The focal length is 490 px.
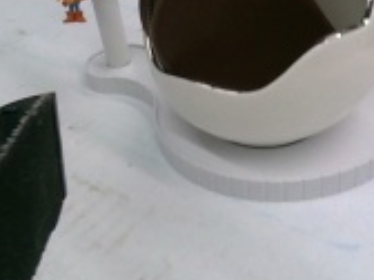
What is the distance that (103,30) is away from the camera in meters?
0.378

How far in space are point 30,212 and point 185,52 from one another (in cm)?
16.8

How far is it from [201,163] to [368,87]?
0.328 feet

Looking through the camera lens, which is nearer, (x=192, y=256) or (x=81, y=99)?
(x=192, y=256)

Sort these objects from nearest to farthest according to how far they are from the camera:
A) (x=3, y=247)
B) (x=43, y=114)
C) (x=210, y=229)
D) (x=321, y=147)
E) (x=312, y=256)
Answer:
1. (x=3, y=247)
2. (x=43, y=114)
3. (x=312, y=256)
4. (x=210, y=229)
5. (x=321, y=147)

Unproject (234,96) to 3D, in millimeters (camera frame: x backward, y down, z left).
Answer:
(-235, -21, -23)

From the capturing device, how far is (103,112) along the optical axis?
364 millimetres

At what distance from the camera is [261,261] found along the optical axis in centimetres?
23.4

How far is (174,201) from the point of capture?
277 millimetres

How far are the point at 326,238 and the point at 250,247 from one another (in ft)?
0.123

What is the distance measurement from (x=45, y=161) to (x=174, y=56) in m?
0.156

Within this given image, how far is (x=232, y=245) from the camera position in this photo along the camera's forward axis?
244 mm

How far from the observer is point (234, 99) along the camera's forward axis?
0.774 feet

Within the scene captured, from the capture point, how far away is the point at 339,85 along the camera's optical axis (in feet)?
0.775

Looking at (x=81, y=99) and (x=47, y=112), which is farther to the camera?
(x=81, y=99)

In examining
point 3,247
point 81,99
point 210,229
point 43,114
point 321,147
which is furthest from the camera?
point 81,99

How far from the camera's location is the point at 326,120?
254 mm

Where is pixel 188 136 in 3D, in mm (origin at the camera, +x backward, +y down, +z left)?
(-301, -2, -1)

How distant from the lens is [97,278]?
24.0 cm

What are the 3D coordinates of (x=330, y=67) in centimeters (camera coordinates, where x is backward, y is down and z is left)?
(-22.8, -3.4, -6.7)

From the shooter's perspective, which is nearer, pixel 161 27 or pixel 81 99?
pixel 161 27

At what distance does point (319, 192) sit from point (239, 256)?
2.35 inches
